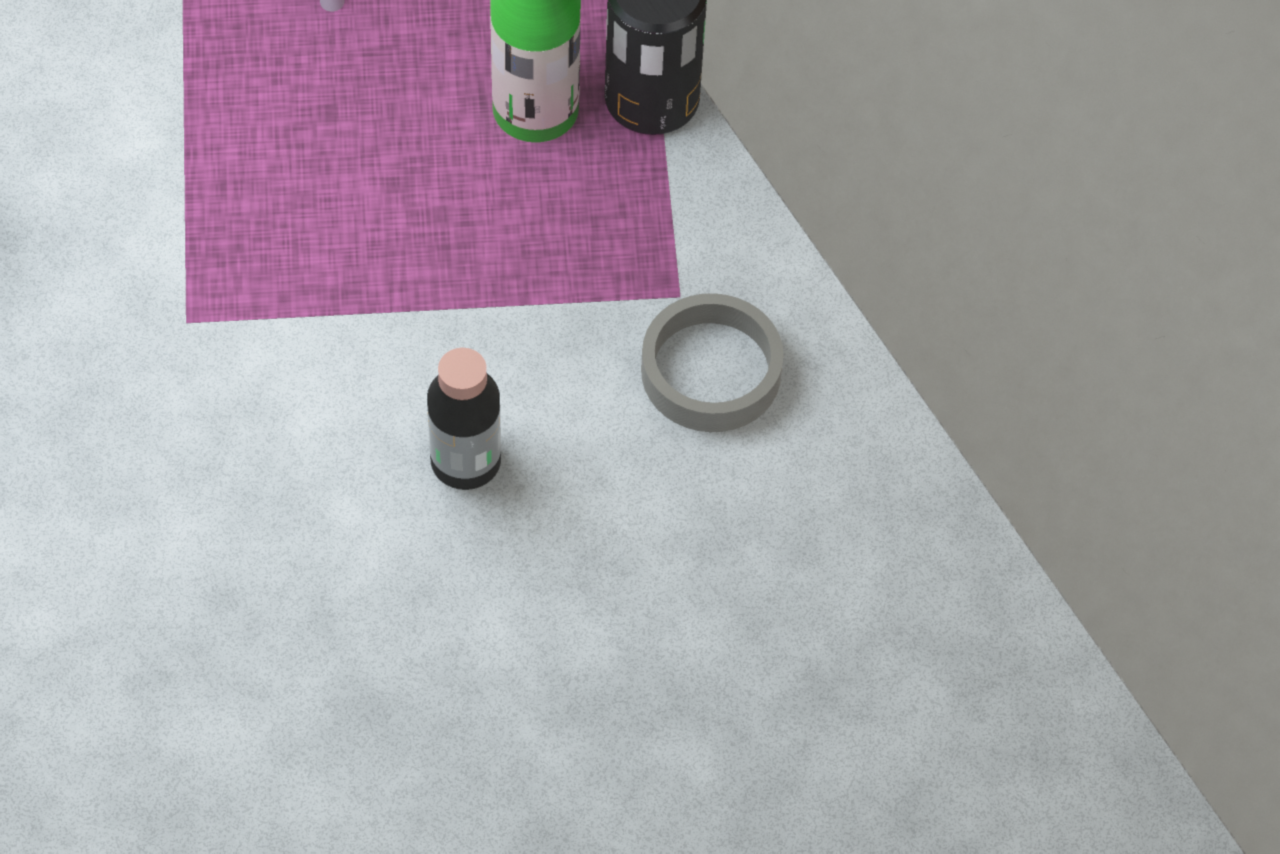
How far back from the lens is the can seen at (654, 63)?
In camera coordinates, the can seen at (654, 63) has a depth of 2.17m.
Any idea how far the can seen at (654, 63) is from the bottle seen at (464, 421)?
The vector from the can seen at (654, 63) to the bottle seen at (464, 421) has a length of 0.30m.
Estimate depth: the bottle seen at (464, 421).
The bottle seen at (464, 421) has a depth from the camera of 2.03m.
